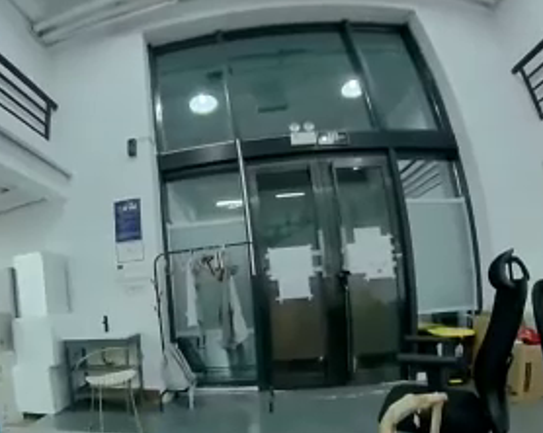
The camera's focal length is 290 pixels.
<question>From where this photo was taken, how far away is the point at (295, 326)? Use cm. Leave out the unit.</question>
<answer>288</answer>
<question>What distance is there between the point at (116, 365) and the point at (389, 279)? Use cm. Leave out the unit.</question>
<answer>283</answer>
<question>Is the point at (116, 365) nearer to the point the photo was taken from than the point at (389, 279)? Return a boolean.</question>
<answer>True</answer>
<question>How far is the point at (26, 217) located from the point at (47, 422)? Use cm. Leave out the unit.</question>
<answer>233</answer>
